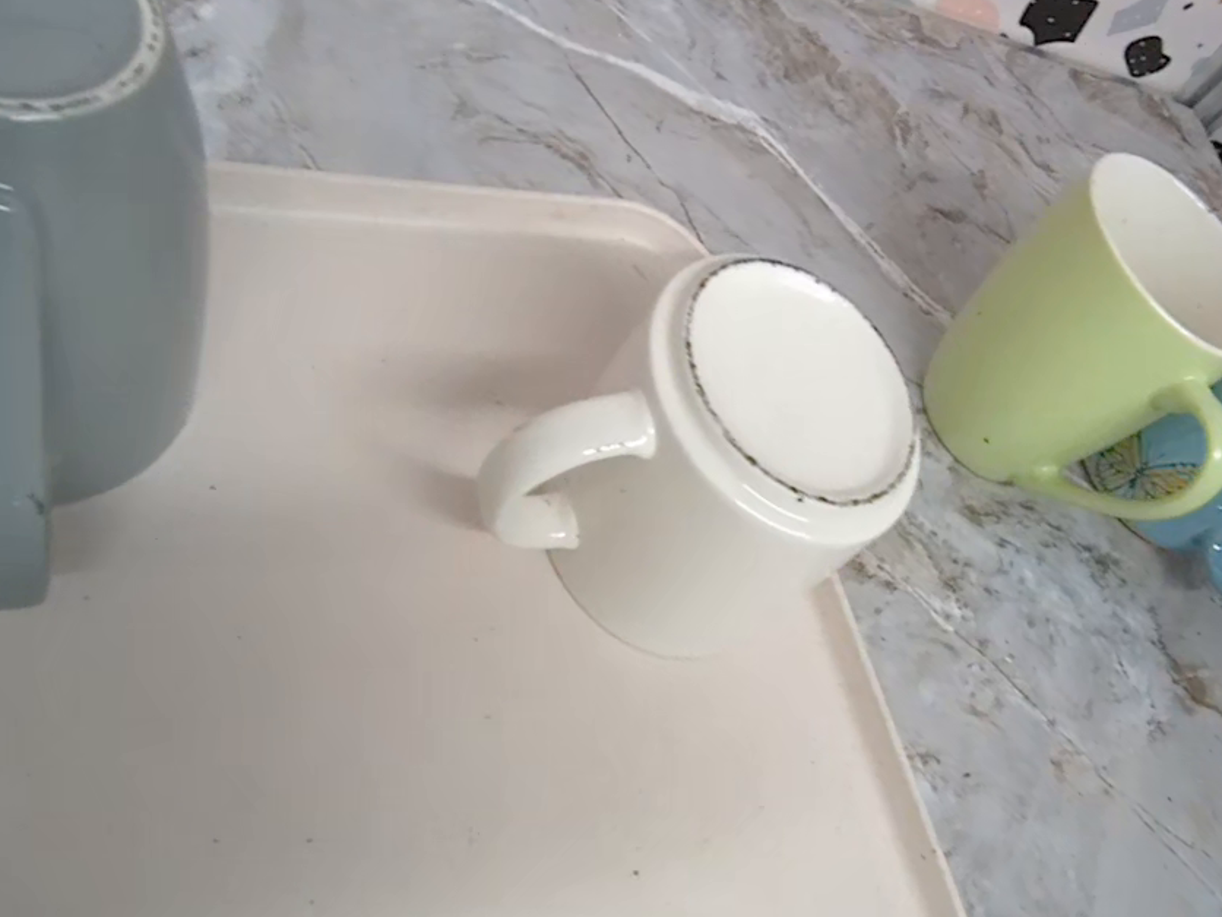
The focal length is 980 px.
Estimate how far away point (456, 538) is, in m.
0.276
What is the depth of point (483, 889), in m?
0.239
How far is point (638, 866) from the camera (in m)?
0.260
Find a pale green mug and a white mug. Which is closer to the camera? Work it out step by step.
Pale green mug: at (1113, 316), depth ≈ 31.9 cm
White mug: at (703, 487), depth ≈ 23.1 cm
Comparison: 23.1 < 31.9
Closer: white mug
